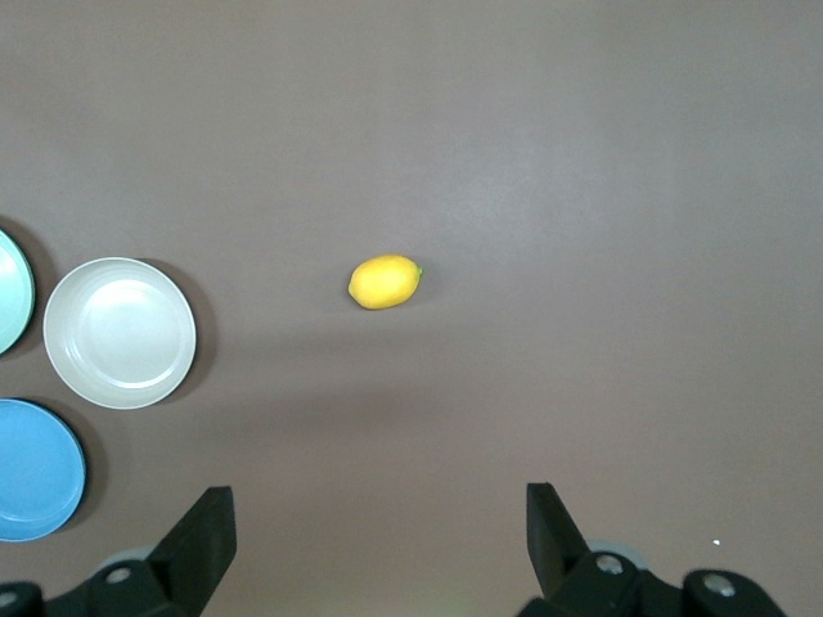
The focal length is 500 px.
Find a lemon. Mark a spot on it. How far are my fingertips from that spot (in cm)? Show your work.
Where the fingertips would meet: pixel (381, 491), depth ≈ 16.4 cm
Lemon: pixel (383, 282), depth ≈ 58.5 cm
Ahead = object depth - fingertip depth = 58.5 - 16.4 = 42.1 cm
Right of the fingertips ≈ -2.5 cm
Down from the fingertips ≈ -9.3 cm
Distance = sqrt(ahead^2 + right^2 + down^2) = sqrt(42.1^2 + (-2.5)^2 + (-9.3)^2) = 43.2 cm
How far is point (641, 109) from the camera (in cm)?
60.9
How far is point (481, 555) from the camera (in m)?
0.681
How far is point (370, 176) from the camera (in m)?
0.627
